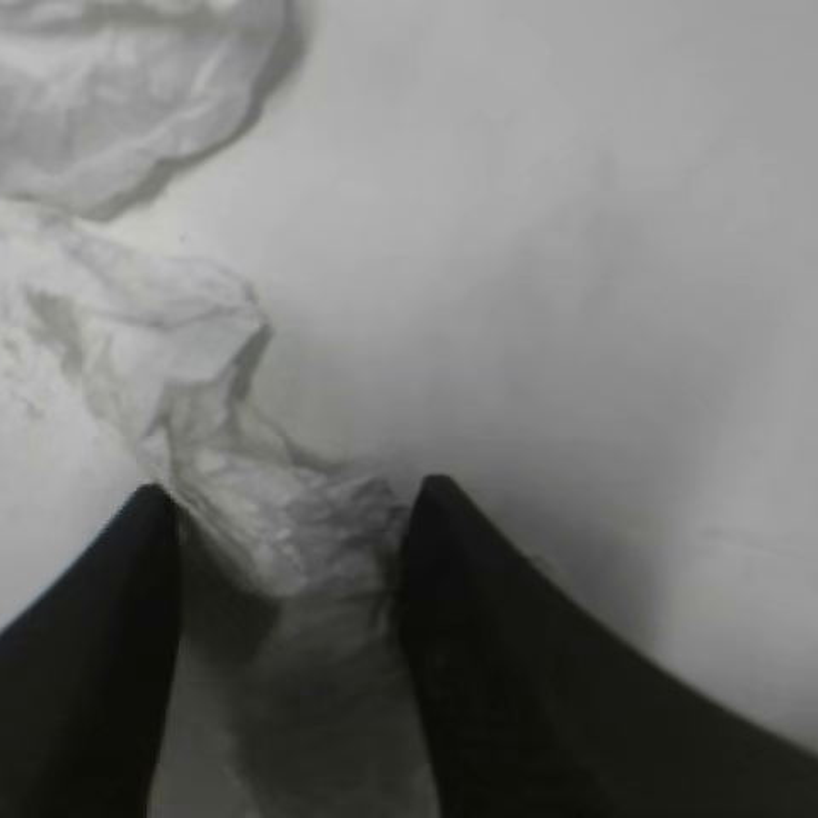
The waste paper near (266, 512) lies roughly 9mm from the fingertips.
